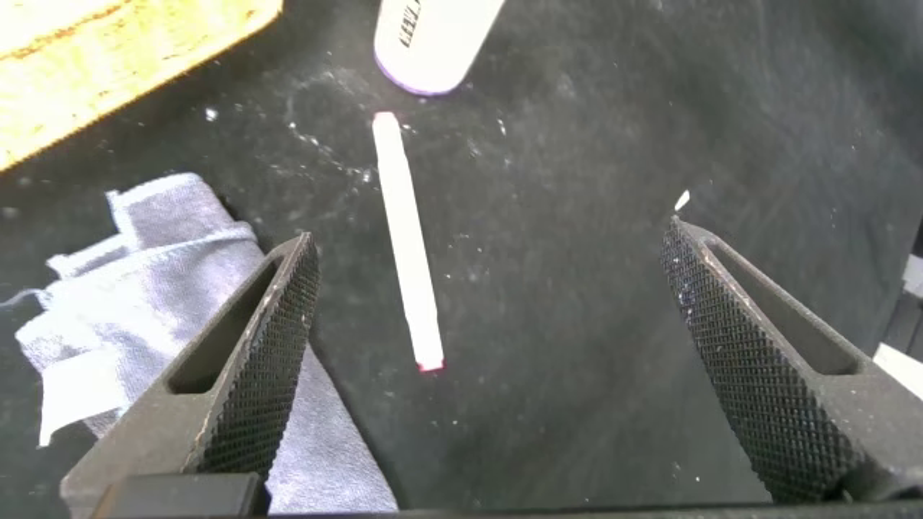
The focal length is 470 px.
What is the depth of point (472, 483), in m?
0.245
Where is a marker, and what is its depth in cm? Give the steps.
Position in the image: (407, 245)
Opposite edges: (383, 113), (431, 369)
Apparent span = √((431 - 383)² + (369 - 113)²) = 260 px
Real span ≈ 15.7 cm
Distance from the camera = focal length · real span / apparent span = 470 · 15.7 / 260 = 28.4 cm
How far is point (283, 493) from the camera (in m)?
0.196
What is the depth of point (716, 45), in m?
0.404
